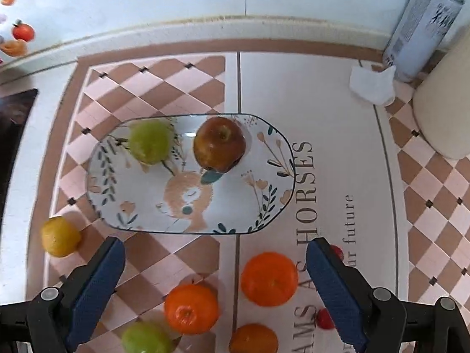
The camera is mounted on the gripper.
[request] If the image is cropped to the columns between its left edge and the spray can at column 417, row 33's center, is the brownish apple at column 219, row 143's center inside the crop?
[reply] Yes
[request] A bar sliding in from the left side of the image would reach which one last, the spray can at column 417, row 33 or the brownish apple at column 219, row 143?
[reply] The spray can
